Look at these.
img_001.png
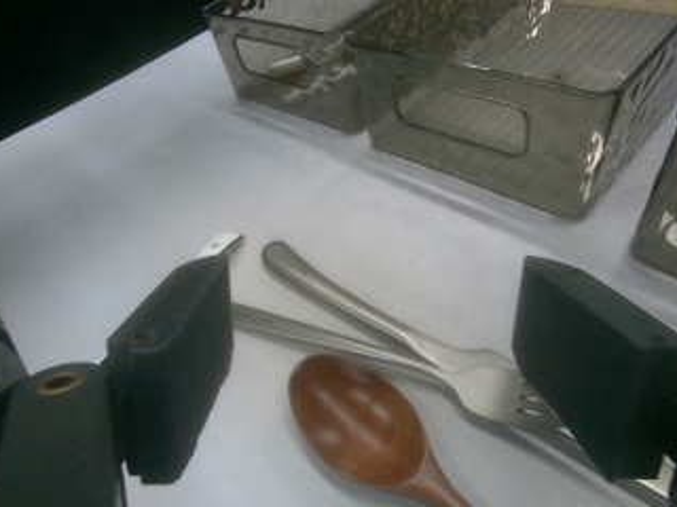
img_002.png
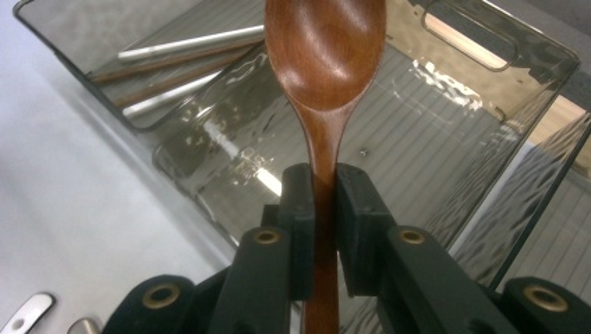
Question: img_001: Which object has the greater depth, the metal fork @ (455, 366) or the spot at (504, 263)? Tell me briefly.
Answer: The spot at (504, 263), I'd say.

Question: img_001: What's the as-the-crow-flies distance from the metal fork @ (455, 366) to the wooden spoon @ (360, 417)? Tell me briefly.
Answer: ~0.052 meters

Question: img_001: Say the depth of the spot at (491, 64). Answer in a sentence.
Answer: Its depth is about 0.367 meters.

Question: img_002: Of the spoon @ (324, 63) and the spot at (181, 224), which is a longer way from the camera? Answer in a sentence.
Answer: The spot at (181, 224), it's more distant.

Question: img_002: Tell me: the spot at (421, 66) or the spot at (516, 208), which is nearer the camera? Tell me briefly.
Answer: Should be the spot at (516, 208).

